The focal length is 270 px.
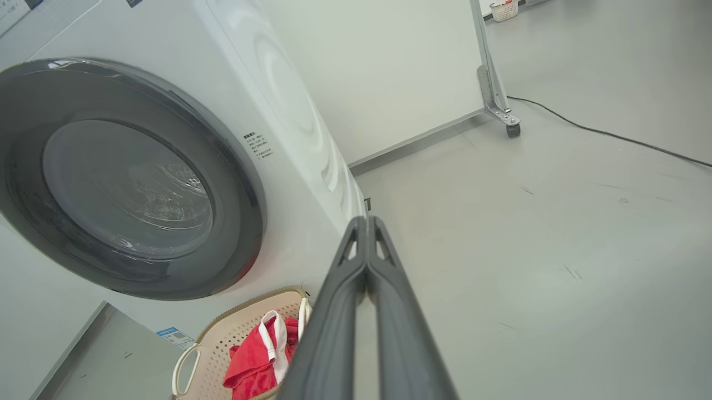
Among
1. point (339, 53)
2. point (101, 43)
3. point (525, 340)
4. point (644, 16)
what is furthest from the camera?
point (644, 16)

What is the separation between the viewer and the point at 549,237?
0.58 meters

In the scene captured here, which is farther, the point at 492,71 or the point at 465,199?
the point at 492,71

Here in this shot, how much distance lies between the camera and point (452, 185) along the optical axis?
87.7cm

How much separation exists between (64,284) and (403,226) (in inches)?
52.28

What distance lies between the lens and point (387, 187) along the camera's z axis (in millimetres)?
1054

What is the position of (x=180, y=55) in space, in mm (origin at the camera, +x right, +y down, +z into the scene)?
(-250, -240, 383)

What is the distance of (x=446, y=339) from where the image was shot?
0.51 metres

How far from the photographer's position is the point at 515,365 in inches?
16.97

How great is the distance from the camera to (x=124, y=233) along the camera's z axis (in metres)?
0.57

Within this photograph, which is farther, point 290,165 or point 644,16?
point 644,16

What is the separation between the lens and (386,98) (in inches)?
41.00

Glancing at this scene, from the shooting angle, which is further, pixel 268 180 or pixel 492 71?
pixel 492 71

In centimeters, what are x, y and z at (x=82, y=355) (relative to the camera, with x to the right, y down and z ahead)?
(-106.9, 52.3, 102.8)

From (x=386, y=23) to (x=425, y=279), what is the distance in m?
0.86

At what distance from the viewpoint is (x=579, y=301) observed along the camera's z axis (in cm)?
45.5

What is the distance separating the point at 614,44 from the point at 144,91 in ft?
5.47

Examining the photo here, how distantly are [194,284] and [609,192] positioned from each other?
93.3 centimetres

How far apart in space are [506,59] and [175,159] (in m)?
1.74

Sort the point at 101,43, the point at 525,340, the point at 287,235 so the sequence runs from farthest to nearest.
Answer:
1. the point at 287,235
2. the point at 525,340
3. the point at 101,43

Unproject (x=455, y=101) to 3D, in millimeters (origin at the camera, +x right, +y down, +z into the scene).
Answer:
(390, -472, 1057)

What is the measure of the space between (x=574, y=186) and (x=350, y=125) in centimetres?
76.8

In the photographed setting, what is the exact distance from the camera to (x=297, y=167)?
48.6cm
